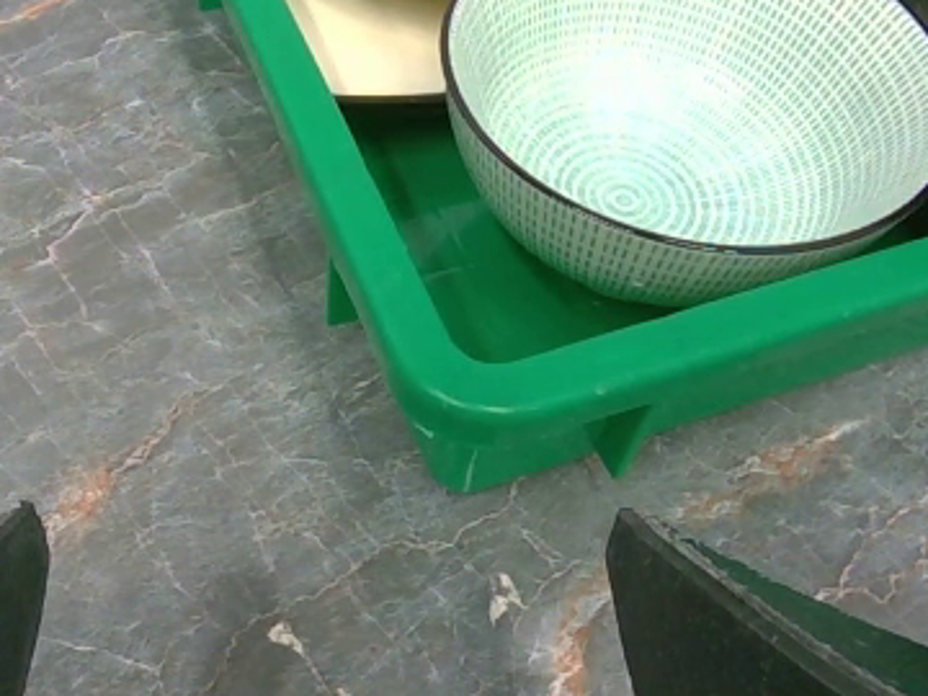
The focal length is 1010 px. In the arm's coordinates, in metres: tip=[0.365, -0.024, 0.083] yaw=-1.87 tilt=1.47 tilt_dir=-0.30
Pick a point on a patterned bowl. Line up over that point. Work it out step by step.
Patterned bowl: at (697, 109)
Where the gripper would land: (328, 692)
Error right in the picture: about 0.095 m
Error up in the picture: about 0.140 m
Picture right, in the arm's axes = (cos(yaw), sin(yaw)) = (cos(-1.87), sin(-1.87)) = (-0.295, -0.956)
Picture up, in the arm's axes = (-sin(yaw), cos(yaw)) = (0.956, -0.295)
Move = error right * picture right + error up * picture up = 0.095 * (-0.295, -0.956) + 0.140 * (0.956, -0.295) = (0.106, -0.132) m
Goal = tip + move = (0.365, -0.024) + (0.106, -0.132) = (0.471, -0.156) m
Distance to move = sqrt(0.106^2 + (-0.132)^2) = 0.169 m
Lined up before the move (within 0.02 m)? 0.169 >= 0.02, so no
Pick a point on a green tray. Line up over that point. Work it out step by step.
Green tray: at (519, 375)
Where the gripper would land: (328, 692)
Error right in the picture: about 0.033 m
Error up in the picture: about 0.035 m
Picture right, in the arm's axes = (cos(yaw), sin(yaw)) = (cos(-1.87), sin(-1.87)) = (-0.295, -0.956)
Picture up, in the arm's axes = (-sin(yaw), cos(yaw)) = (0.956, -0.295)
Move = error right * picture right + error up * picture up = 0.033 * (-0.295, -0.956) + 0.035 * (0.956, -0.295) = (0.024, -0.042) m
Goal = tip + move = (0.365, -0.024) + (0.024, -0.042) = (0.389, -0.066) m
Distance to move = sqrt(0.024^2 + (-0.042)^2) = 0.048 m
Lined up before the move (within 0.02 m)? 0.048 >= 0.02, so no
